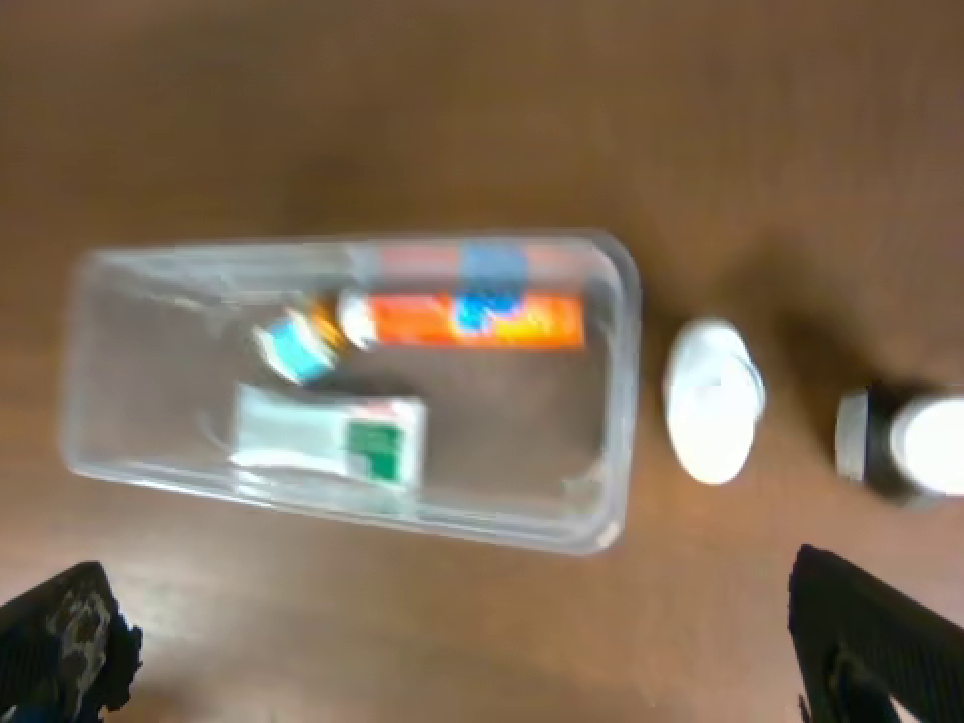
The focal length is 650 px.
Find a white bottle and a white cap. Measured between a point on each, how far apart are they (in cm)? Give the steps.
White bottle: pixel (713, 398), depth ≈ 23.2 cm
White cap: pixel (926, 446), depth ≈ 21.2 cm
Difference in the image plane ≈ 6.3 cm
Depth difference = 23.2 - 21.2 = 2.0 cm
Straight-line distance = sqrt(difference in the image plane^2 + depth difference^2) = sqrt(6.3^2 + 2.0^2) = 6.6 cm
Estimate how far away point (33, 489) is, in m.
0.528
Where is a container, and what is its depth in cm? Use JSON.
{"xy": [151, 392], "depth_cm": 48.7}
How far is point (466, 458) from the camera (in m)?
0.388
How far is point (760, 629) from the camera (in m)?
0.322
